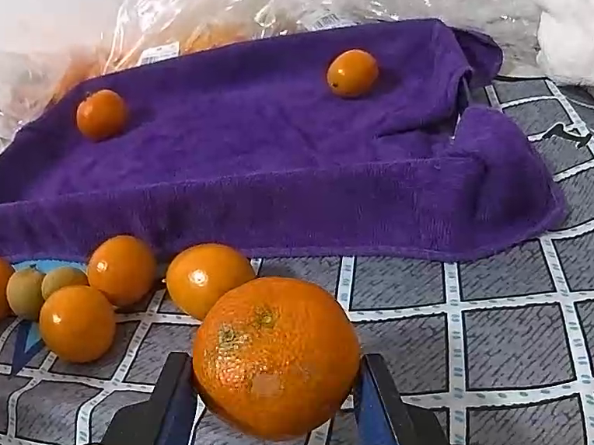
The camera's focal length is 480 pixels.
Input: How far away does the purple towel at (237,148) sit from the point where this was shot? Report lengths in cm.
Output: Maybe 29 cm.
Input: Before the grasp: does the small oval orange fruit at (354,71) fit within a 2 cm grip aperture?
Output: no
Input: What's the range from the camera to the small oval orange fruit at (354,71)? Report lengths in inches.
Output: It's roughly 12 in from the lens.
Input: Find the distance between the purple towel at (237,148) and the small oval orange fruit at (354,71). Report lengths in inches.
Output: I get 4 in.
